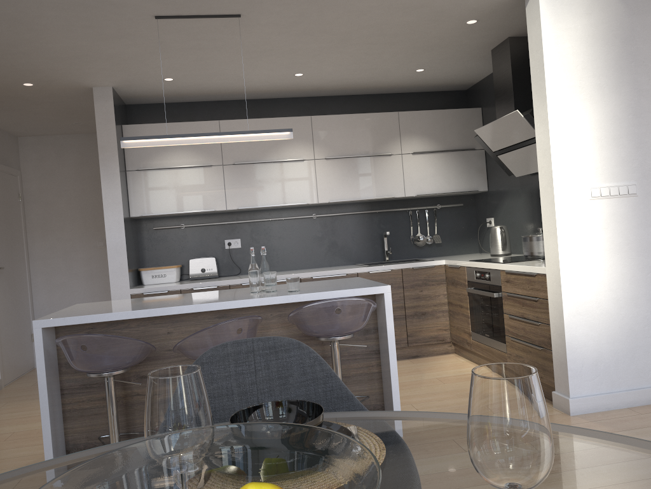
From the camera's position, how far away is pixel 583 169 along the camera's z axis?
3.27 meters

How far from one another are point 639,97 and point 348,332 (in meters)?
2.23

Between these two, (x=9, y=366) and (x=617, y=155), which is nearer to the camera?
(x=617, y=155)

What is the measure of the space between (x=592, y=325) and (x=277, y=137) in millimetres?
2149

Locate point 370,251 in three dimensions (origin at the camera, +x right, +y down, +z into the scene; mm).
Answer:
(440, 65, 5529)

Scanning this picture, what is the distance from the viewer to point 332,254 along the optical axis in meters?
5.47

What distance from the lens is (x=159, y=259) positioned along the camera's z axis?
5210 millimetres

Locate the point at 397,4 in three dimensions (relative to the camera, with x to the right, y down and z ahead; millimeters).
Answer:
(435, -1444, 3402)

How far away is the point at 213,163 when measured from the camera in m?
4.97

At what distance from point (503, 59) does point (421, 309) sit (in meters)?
2.16

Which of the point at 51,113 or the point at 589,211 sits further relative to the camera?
the point at 51,113

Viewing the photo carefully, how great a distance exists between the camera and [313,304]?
2.79 meters

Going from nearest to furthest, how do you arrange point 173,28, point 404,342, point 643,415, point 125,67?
point 643,415 → point 173,28 → point 125,67 → point 404,342

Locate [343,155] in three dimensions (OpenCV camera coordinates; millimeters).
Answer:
(166, -818, 5163)

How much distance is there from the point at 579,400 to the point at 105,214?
3681mm

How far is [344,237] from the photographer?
18.0ft

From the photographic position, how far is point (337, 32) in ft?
12.4

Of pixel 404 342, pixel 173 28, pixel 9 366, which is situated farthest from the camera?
pixel 9 366

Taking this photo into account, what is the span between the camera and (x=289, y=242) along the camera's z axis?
5403mm

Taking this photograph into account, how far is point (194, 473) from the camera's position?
560 mm

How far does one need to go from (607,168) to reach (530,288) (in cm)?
85

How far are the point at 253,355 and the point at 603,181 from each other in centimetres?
266

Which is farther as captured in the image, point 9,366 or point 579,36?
point 9,366
